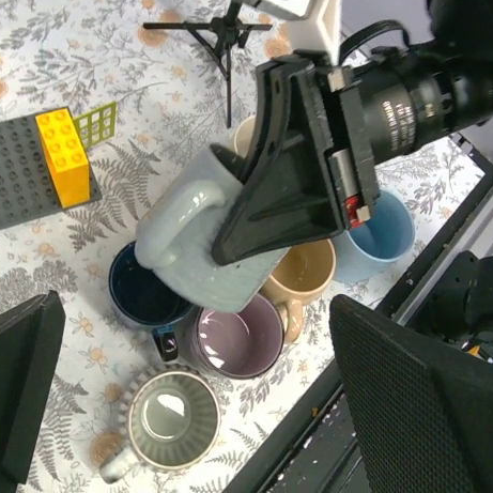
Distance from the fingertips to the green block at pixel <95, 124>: 0.409 meters.
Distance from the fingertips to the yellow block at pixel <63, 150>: 0.339 meters.
